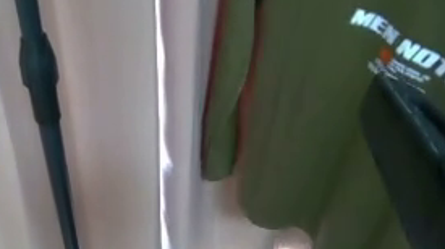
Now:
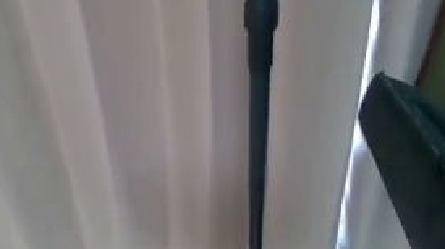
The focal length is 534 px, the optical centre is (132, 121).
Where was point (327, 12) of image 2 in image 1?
[113, 42]
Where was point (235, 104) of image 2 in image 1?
[39, 141]
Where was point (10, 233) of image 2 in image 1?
out of view
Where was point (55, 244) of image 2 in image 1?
out of view
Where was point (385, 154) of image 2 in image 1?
on the gripper
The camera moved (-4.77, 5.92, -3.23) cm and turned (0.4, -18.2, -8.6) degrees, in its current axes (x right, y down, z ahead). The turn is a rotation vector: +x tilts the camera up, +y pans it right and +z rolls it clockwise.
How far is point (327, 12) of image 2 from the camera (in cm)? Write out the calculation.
Match in image 1: (113, 42)
Lens distortion: small
Without the rotation = (113, 42) rotated by (-0.4, 18.2, 8.6) degrees = (299, 54)
Parallax in y = 54 - 12 = 42 px
Pixels from centre = 54 - 121 = -67 px
Depth = (focal length × move down - pixels from centre × move ahead) / parallax = (534 × 5.92 - (-67) × (-3.23)) / 42 = (3161.28 - 216.41) / 42 = 2944.87 / 42 = 70.1 cm
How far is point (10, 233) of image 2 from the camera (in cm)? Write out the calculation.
Match in image 1: out of view, so can't triangulate
Estimated depth ≈ 109.0 cm
